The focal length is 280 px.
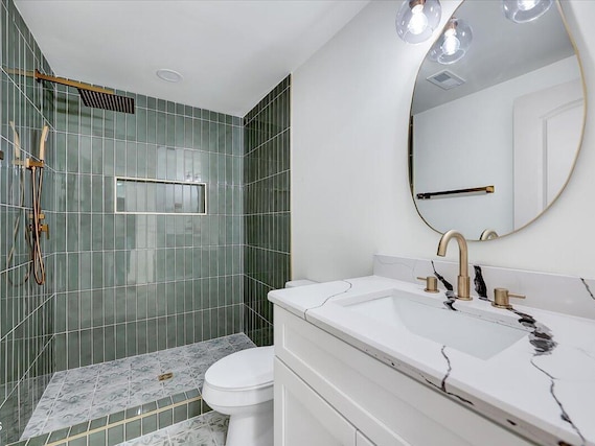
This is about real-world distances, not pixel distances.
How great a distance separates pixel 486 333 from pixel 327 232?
1.02m

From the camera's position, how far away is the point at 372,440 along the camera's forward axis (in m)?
0.64

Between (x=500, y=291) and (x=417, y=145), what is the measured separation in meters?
0.65

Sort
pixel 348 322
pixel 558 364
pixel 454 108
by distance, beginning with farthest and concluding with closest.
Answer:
1. pixel 454 108
2. pixel 348 322
3. pixel 558 364

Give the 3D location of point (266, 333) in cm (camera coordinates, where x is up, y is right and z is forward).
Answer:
(-94, -26, 241)

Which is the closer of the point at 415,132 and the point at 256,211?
the point at 415,132

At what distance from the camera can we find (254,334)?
266cm

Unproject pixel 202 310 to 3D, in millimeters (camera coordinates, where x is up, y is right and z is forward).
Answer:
(-851, -920, 2771)

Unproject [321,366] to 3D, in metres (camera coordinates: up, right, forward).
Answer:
(-0.41, 0.07, 0.81)

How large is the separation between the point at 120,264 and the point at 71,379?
88 centimetres

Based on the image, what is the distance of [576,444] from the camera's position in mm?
334

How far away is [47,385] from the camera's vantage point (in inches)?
79.0

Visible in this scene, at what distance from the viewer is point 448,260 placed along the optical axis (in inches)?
42.2

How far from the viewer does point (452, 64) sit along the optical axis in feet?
3.60

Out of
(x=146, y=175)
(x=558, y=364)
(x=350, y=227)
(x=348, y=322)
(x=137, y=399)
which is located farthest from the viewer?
(x=146, y=175)

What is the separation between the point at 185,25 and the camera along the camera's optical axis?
64.9 inches

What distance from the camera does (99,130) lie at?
7.78 ft

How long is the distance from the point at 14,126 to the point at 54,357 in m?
1.76

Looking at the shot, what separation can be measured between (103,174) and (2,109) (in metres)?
1.10

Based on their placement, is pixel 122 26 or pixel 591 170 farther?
pixel 122 26

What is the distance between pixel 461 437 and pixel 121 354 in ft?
9.05

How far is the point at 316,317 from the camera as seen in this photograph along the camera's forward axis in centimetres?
79

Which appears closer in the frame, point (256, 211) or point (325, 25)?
point (325, 25)
